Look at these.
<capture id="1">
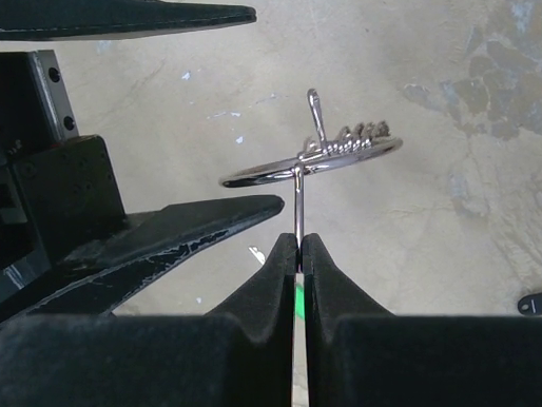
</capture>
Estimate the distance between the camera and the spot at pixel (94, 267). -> 0.146 m
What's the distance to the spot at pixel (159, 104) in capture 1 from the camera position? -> 0.375 m
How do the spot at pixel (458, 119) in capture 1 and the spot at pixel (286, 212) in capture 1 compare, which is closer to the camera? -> the spot at pixel (458, 119) in capture 1
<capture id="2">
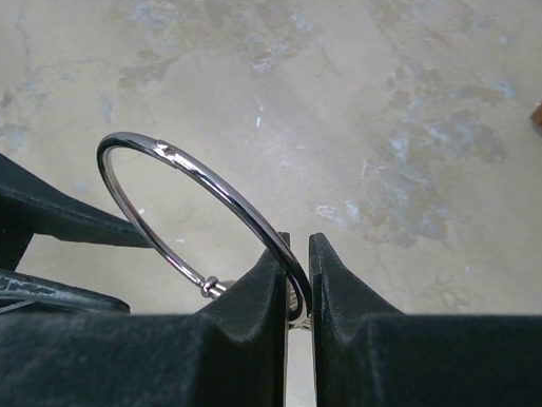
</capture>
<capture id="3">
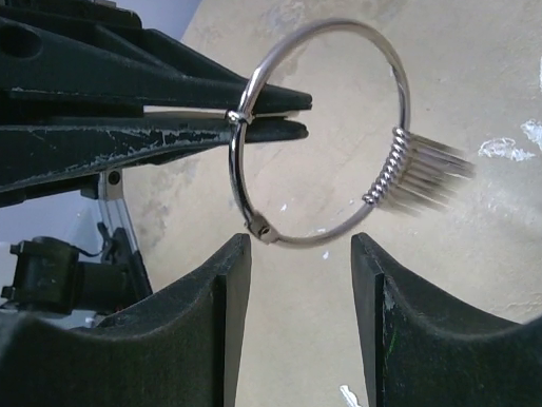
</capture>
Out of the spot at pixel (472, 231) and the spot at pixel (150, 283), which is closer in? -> the spot at pixel (472, 231)
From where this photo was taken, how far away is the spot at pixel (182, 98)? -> 0.122 m
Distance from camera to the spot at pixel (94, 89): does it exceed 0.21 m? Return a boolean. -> false
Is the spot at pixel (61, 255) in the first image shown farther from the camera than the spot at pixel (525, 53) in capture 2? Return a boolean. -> false
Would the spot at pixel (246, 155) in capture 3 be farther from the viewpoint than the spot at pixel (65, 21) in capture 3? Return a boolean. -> true
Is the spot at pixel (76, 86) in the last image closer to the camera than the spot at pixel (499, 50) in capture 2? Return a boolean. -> true
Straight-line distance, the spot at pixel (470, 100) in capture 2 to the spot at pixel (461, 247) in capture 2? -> 0.130 m
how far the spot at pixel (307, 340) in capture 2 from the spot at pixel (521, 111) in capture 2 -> 0.274 m
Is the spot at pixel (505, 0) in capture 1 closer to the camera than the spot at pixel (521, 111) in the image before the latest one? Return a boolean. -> true
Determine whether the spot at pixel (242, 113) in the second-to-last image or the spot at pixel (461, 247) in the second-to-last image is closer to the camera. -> the spot at pixel (461, 247) in the second-to-last image
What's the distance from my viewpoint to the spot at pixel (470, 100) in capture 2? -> 0.352 m
